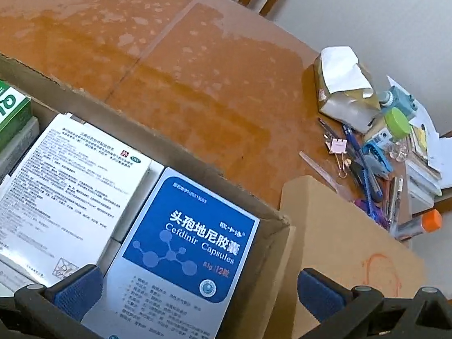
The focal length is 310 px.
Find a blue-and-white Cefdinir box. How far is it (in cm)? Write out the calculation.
Location: (171, 280)
Edge pixels: (121, 247), (228, 304)
Size in the image = sqrt((228 - 121)**2 + (304 - 247)**2) = 121 px
Actual size ~ 7.0 cm
Depth = focal length * actual size / size in the image = 310 * 7.0 / 121 = 17.9 cm
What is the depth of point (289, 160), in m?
0.368
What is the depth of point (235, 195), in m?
0.197
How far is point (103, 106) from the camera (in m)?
0.183
